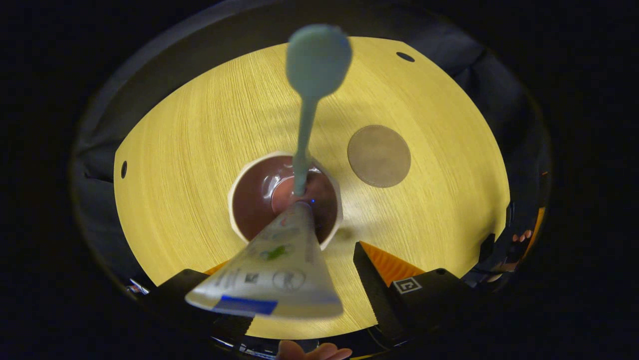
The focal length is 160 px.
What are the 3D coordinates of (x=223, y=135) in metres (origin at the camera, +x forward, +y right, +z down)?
(0.265, -0.186, -0.108)

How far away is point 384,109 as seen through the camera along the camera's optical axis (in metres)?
0.276

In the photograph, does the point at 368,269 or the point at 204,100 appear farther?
the point at 204,100

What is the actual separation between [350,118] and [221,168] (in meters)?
0.264

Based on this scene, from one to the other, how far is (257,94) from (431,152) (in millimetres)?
396

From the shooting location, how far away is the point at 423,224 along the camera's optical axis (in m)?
0.265

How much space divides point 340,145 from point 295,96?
0.149m

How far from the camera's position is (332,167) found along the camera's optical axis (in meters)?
0.265

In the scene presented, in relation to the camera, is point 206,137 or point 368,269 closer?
point 368,269

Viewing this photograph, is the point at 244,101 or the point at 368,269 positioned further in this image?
the point at 244,101

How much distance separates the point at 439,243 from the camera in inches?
10.39

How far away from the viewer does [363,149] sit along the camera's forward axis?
26.8 centimetres

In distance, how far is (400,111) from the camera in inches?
10.93

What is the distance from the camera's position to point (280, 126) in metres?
0.268

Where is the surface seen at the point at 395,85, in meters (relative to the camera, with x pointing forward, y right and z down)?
(0.284, 0.188, -0.269)

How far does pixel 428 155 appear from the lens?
10.71 inches

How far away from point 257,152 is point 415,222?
1.094ft

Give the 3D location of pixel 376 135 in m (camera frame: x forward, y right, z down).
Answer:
(0.271, 0.110, -0.102)

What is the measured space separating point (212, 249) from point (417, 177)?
17.28 inches

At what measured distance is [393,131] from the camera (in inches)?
10.72

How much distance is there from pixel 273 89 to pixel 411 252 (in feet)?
1.581
